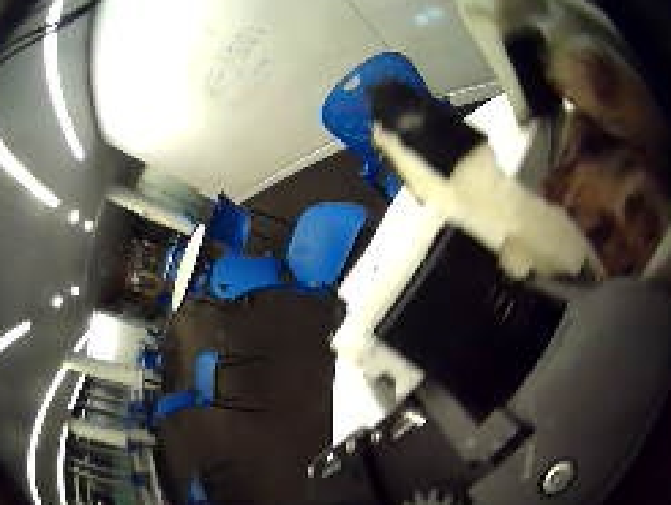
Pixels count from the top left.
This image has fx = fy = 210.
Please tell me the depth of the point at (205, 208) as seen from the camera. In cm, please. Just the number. 420.2
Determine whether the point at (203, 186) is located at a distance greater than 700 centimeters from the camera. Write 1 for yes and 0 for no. 0
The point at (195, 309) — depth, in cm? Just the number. 340.5
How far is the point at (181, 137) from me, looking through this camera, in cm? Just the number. 198.5
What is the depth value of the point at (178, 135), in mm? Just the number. 1924
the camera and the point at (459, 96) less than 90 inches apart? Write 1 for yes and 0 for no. 1
